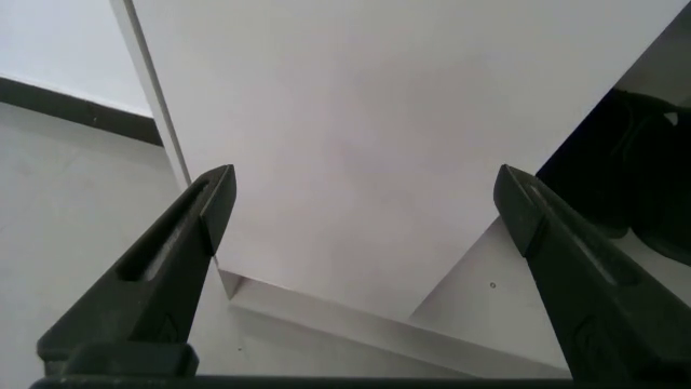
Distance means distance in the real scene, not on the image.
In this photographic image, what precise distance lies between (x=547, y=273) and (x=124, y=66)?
54.4 centimetres

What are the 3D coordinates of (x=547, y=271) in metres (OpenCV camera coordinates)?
(0.055, 0.021, 0.095)

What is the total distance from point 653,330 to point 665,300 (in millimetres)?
10

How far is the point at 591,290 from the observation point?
77mm

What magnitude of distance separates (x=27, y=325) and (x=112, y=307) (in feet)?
2.075

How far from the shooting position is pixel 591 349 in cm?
7.7

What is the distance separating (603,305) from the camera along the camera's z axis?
74 mm

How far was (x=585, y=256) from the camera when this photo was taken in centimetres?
8.2

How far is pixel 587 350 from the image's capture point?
7.8 cm

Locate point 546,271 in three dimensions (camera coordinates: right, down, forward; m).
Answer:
(0.055, 0.021, 0.095)

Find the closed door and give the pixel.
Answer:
[357, 130]

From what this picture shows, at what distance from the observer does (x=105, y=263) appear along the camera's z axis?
0.580 metres

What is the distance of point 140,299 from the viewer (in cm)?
7.0

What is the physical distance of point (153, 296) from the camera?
0.071 metres
